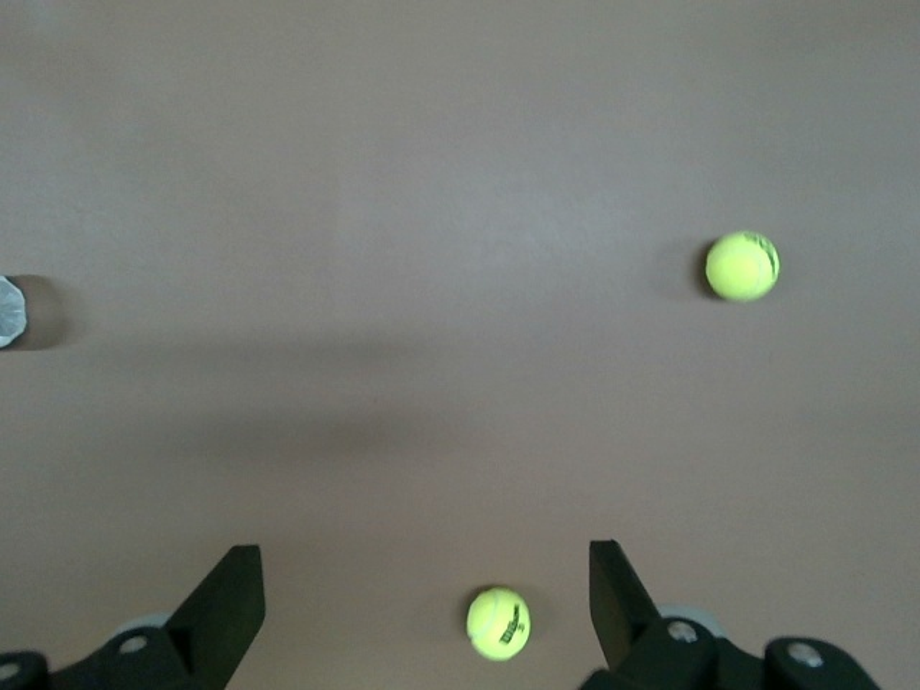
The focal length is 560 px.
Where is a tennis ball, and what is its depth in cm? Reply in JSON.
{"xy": [499, 617], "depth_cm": 58.0}
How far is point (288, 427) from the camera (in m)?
0.598
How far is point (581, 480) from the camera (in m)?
0.617
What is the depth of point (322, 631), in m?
0.631
